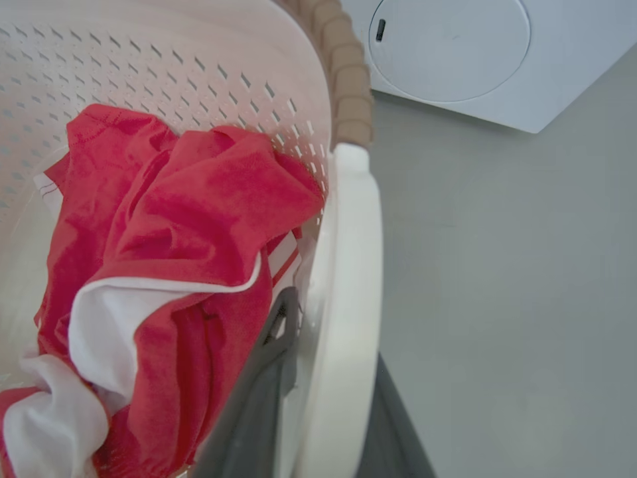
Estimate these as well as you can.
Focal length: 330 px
Prompt: From where the camera is, is the point at [584, 368] the more distant one compared to the point at [114, 125]? (Y/N)
Response: Y

Prompt: What depth does the camera see the point at [178, 63] at? Reply in plain English.
Response: Somewhere near 13.4 cm.

Prompt: What is the depth value of the point at [257, 261]? Reply in plain English.
Response: The point at [257, 261] sits about 11.2 cm away.

